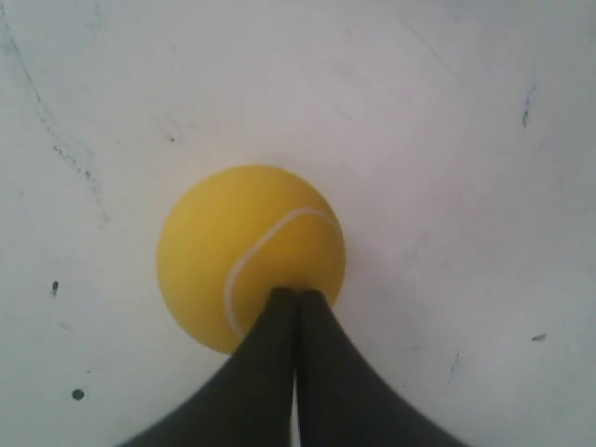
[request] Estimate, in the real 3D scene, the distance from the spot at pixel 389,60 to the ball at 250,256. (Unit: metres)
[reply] 0.092 m
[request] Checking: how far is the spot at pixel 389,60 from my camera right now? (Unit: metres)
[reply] 0.168 m
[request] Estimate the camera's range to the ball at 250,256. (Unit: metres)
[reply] 0.125 m
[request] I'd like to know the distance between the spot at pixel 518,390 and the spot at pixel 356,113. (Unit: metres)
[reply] 0.146 m
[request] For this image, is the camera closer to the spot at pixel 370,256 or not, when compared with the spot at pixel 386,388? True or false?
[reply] false
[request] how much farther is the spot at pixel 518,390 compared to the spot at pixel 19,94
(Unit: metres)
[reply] 0.059 m
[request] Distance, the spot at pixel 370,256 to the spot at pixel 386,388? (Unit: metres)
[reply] 0.108 m
